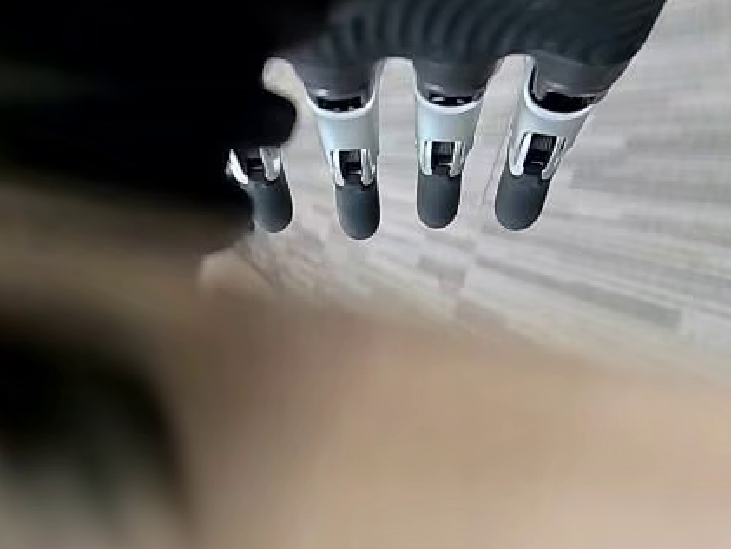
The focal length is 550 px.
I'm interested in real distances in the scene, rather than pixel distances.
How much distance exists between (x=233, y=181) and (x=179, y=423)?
28mm

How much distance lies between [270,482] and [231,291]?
0.03 metres

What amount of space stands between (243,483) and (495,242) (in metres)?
1.20

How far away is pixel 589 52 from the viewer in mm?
80

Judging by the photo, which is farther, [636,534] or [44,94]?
[636,534]

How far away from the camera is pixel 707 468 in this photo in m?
0.11

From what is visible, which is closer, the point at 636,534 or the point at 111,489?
the point at 111,489

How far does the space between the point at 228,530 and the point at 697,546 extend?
3.92 inches

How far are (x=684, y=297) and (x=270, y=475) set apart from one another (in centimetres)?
90.7

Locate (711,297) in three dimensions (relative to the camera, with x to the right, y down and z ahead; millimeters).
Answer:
(486, 36, 806)

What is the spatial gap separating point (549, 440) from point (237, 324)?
0.06m

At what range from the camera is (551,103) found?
0.439ft

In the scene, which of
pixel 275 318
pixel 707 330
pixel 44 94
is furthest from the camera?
pixel 707 330

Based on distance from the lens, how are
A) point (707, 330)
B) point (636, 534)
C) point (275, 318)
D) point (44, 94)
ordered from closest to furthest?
point (44, 94)
point (275, 318)
point (636, 534)
point (707, 330)

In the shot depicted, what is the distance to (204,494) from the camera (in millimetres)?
62

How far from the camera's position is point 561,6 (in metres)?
0.07

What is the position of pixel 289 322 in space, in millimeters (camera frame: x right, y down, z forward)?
(-9, 6, 67)

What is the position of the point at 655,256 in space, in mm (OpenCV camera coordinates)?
(448, -24, 890)

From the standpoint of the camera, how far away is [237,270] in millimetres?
74

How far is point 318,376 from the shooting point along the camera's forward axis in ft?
0.23

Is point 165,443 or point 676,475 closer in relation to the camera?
point 165,443

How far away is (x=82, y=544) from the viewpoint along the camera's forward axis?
2.14 inches

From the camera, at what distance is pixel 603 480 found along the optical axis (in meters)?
0.10
